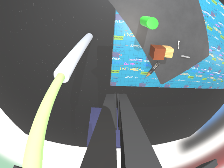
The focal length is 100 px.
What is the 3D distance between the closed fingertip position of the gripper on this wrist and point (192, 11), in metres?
0.534

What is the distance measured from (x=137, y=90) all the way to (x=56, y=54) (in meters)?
1.373

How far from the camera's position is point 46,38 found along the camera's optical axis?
1.083 metres

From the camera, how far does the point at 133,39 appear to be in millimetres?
395

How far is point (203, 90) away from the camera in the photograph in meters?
1.788

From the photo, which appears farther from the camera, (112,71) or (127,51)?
(112,71)

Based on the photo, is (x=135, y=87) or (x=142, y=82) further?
(x=135, y=87)

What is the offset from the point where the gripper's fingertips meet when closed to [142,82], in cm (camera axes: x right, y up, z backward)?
(16.2, 1.8, -45.2)

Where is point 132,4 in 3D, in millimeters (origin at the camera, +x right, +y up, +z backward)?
(78, 298, -300)

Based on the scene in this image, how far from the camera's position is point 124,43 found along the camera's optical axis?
1.330 feet

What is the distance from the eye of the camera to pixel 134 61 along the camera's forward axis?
46.2 cm

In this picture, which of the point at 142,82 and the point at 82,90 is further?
the point at 82,90

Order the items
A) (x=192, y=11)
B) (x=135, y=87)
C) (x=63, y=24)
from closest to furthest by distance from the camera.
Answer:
(x=192, y=11) < (x=63, y=24) < (x=135, y=87)

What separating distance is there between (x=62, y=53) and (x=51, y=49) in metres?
0.189

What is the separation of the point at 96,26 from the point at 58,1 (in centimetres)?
57.1

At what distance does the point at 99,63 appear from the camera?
1.371m

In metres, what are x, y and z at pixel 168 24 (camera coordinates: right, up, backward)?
(0.242, 0.251, -0.343)

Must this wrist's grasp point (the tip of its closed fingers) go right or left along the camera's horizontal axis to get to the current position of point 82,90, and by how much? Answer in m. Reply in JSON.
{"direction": "left", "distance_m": 0.492}

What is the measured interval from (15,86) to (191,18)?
2.845 meters

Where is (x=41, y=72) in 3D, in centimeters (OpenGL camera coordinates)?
(-116.8, 18.7, -141.6)

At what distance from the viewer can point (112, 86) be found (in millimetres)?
1627

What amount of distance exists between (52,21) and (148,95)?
1.897m

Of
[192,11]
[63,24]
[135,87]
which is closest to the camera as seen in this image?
[192,11]

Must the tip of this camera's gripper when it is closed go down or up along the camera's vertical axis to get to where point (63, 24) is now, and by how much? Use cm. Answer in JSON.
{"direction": "up", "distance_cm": 71.9}

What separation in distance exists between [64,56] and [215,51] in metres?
1.586

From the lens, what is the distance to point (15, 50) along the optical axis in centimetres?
110.2

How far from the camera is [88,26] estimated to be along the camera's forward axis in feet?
3.435
